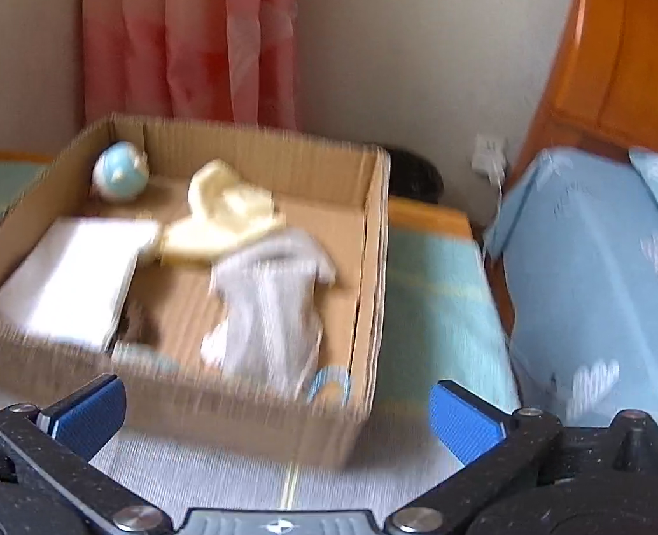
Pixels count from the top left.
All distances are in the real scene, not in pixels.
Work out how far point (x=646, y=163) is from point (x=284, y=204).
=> Around 920 mm
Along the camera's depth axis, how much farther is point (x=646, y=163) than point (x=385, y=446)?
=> Around 612 mm
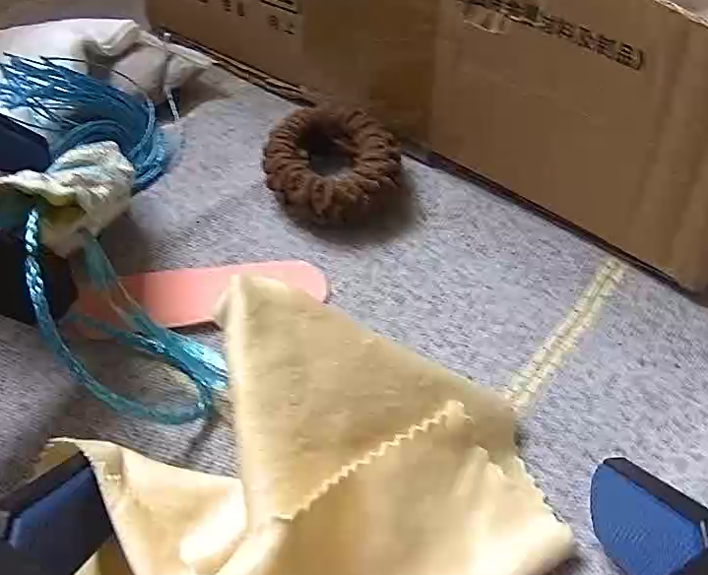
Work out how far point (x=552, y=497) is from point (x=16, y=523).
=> Around 113 mm
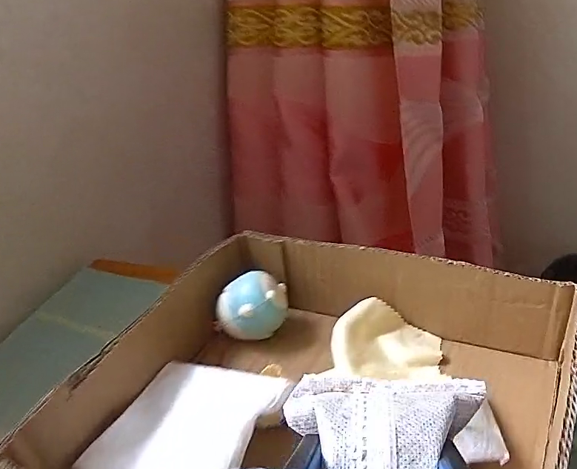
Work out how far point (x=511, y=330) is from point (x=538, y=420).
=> Around 70 mm
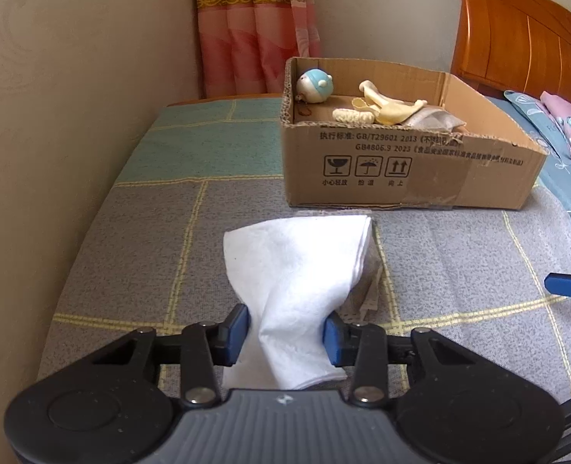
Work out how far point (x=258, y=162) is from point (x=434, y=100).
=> Around 321 mm
